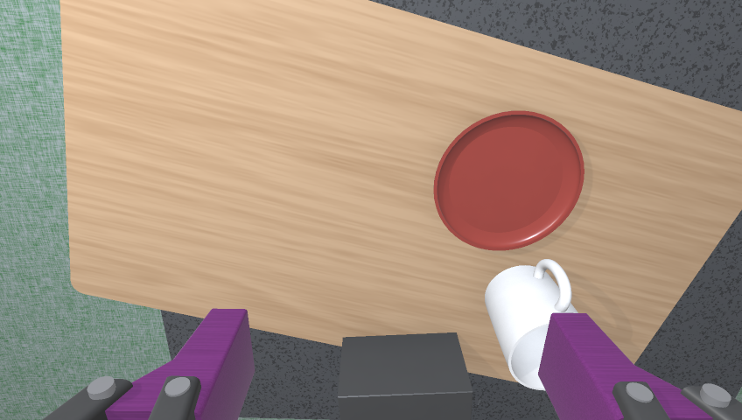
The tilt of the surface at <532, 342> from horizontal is 89 deg.
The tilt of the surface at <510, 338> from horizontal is 90 deg.
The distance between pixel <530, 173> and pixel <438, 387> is 22.8 cm.
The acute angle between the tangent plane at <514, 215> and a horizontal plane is 0 deg.
